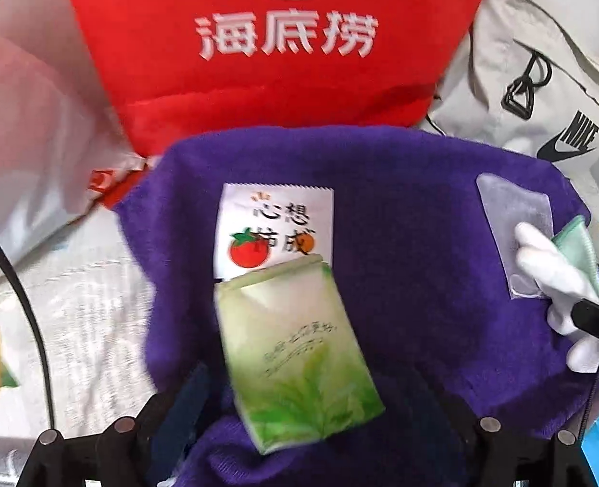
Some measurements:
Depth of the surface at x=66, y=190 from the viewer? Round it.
0.14 metres

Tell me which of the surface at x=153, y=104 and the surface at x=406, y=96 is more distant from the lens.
The surface at x=406, y=96

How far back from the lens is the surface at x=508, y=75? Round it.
0.16 metres

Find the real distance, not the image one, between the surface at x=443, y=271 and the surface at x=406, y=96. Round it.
0.12 metres

